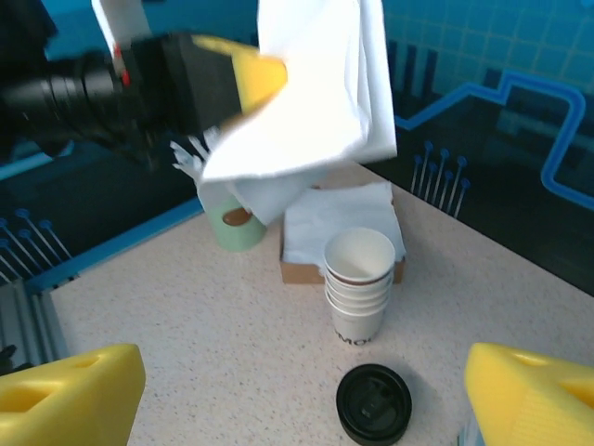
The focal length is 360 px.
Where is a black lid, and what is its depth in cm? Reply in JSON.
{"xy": [373, 401], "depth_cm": 44.8}
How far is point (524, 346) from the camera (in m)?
0.52
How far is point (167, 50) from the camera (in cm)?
22.6
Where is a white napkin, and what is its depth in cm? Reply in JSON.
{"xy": [305, 103], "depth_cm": 21.7}
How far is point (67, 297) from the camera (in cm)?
66.0
